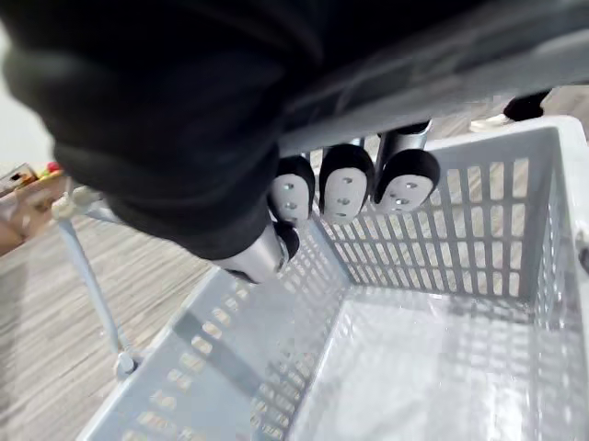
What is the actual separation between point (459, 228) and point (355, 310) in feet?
0.55

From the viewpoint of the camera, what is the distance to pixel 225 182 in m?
0.06

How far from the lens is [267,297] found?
0.943 ft

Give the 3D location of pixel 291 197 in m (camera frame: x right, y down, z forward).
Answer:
(0.002, -0.012, 0.099)

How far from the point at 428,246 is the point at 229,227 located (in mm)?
274

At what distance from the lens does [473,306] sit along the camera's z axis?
0.984 feet

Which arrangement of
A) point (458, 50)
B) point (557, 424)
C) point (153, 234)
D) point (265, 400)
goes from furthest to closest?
point (265, 400) > point (557, 424) > point (153, 234) > point (458, 50)

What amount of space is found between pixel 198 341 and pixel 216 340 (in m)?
0.02

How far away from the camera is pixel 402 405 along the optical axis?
27.7 cm

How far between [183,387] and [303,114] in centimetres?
22.7

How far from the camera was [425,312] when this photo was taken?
1.052ft

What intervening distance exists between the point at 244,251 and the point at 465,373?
0.965 feet

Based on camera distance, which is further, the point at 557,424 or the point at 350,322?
the point at 350,322

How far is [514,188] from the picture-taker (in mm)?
208

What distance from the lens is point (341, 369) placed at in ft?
1.06

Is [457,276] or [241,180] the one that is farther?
[457,276]

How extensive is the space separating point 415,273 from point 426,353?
0.09 m

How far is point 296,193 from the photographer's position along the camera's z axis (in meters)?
0.10

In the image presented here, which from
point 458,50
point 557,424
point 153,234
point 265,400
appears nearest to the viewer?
point 458,50

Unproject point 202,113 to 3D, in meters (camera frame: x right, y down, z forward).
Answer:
(-0.015, -0.021, 0.050)

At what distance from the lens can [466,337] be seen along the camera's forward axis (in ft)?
0.94

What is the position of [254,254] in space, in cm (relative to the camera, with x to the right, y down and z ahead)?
(-1.0, 0.7, 8.8)

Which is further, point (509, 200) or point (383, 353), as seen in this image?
point (383, 353)
